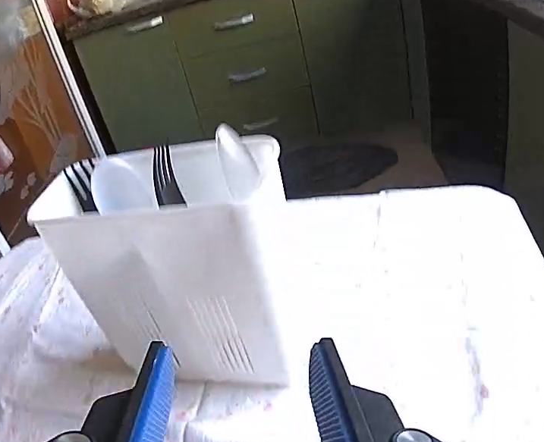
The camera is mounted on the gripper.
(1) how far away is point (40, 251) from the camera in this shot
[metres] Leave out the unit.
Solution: 0.5
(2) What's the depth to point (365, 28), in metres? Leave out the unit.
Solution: 1.7
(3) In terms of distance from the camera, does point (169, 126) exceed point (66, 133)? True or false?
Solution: True
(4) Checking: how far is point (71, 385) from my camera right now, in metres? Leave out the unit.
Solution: 0.3
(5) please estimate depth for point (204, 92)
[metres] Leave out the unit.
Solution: 1.8
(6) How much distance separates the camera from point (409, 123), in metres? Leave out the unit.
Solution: 1.9
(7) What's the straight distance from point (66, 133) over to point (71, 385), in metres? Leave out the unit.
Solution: 1.5
